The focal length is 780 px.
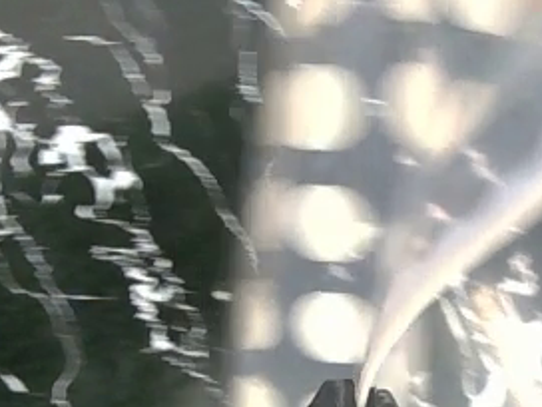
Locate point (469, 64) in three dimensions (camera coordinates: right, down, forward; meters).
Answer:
(0.112, -0.078, 0.442)

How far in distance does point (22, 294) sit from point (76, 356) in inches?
1.47

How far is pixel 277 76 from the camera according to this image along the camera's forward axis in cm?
42.0

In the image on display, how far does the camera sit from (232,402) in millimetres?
373

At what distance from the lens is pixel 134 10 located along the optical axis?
1.367 ft

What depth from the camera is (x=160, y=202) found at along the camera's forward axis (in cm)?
39.3

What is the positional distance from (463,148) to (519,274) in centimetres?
7.6

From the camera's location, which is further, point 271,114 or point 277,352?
point 271,114

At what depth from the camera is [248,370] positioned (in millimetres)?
378

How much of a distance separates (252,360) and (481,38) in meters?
0.225

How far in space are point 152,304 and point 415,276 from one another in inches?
5.32

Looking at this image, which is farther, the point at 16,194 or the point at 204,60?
the point at 204,60

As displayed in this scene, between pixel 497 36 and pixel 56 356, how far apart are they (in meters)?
0.295

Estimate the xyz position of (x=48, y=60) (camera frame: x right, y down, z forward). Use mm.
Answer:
(-106, -67, 403)

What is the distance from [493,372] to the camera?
15.65 inches

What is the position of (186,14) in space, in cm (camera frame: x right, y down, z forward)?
(-4.2, -9.5, 42.1)

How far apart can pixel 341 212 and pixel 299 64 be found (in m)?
0.082

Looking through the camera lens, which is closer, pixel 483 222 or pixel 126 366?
pixel 126 366

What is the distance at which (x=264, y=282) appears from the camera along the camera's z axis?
39.1cm

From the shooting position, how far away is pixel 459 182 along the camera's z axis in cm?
42.2

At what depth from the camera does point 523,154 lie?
0.433 metres
